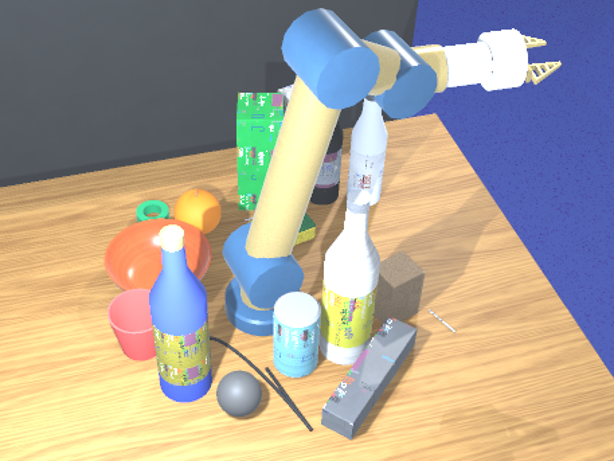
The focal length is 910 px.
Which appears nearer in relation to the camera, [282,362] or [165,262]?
[165,262]

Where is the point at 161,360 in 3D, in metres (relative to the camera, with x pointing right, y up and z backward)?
(-0.199, -0.179, -1.239)

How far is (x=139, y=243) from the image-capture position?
1.484 metres

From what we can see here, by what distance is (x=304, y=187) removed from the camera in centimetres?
123.4

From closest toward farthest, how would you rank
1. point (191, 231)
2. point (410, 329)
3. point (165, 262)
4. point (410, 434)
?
point (165, 262) → point (410, 434) → point (410, 329) → point (191, 231)

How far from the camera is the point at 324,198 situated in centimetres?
158.7

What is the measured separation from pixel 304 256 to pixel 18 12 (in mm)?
655

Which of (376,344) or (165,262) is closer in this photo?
(165,262)

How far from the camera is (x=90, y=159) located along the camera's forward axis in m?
1.829

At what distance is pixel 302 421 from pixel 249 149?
463 mm

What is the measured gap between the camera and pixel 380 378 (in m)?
1.284

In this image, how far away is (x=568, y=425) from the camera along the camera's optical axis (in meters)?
1.288

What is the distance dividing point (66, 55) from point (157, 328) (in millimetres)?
689

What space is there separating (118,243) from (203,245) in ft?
0.450

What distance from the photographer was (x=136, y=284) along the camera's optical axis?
1443 millimetres

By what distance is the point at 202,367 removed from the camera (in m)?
1.254

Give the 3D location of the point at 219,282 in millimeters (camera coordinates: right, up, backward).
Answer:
(-141, -84, -1458)
